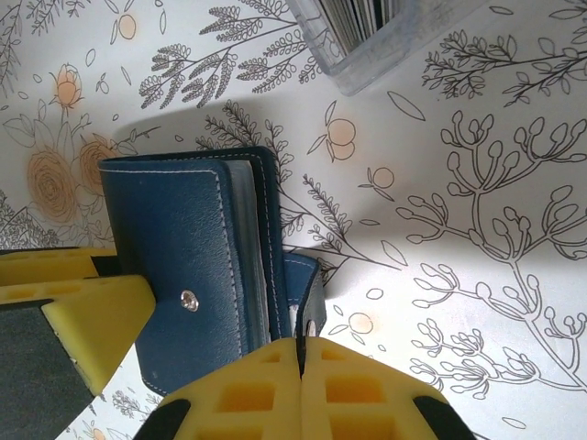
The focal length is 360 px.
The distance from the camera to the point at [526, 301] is 10.8 cm.
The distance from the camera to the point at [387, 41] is 10.6 cm.
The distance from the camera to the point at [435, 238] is 11.5 cm.
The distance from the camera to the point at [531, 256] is 10.4 cm.
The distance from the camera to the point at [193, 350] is 14.0 cm.
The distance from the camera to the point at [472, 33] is 9.7 cm.
